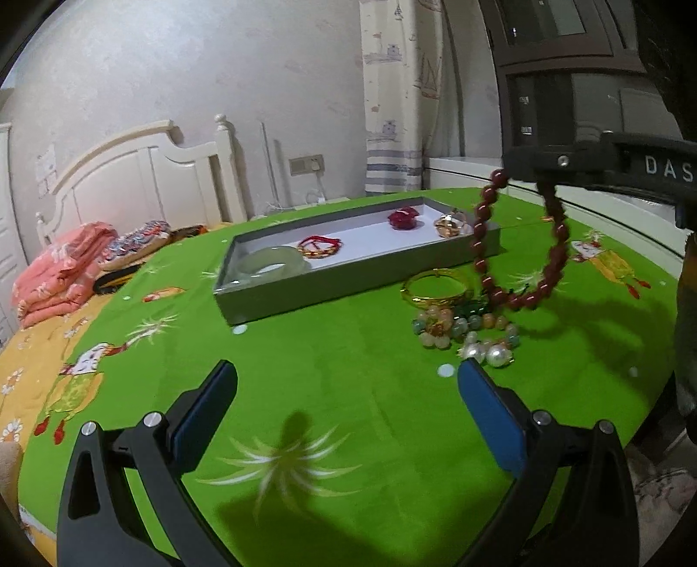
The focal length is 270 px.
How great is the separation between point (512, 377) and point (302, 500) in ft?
0.427

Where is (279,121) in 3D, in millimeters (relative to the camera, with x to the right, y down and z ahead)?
(-328, -797, 1088)

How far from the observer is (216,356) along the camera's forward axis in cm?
17.9

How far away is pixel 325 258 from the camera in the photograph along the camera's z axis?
299 millimetres

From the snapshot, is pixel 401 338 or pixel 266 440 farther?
pixel 401 338

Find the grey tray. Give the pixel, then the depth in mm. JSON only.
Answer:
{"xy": [349, 278], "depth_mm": 222}

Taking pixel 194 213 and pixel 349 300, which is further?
pixel 194 213

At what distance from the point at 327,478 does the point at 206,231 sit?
1.227 m

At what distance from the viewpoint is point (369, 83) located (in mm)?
897

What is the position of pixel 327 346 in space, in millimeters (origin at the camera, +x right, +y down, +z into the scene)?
(-14, 41, 179)

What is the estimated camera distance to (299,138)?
45.50 inches

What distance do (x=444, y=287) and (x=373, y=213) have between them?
0.193 meters

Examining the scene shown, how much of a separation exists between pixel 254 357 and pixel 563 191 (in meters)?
0.559

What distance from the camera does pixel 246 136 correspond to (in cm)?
108.5

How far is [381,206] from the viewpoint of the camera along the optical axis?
0.378 metres

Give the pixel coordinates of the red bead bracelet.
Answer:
(519,244)

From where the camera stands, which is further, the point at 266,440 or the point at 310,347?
the point at 310,347

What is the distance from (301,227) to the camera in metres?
0.357

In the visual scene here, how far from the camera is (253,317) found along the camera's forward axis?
0.702 ft
